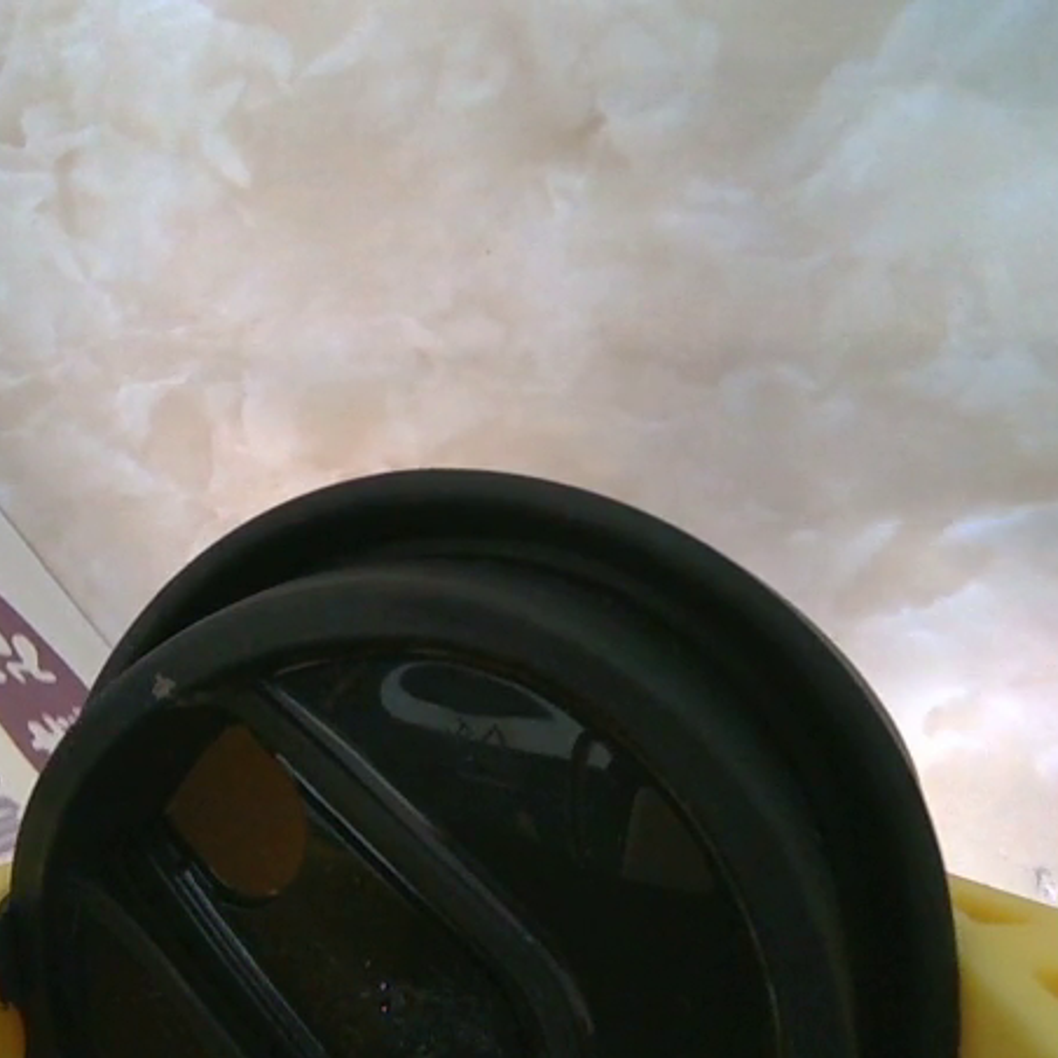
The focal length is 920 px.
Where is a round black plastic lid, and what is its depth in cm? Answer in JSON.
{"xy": [483, 867], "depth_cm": 7.1}
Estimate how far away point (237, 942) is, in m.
0.077
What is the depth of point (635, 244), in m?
0.195
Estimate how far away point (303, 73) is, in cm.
21.6
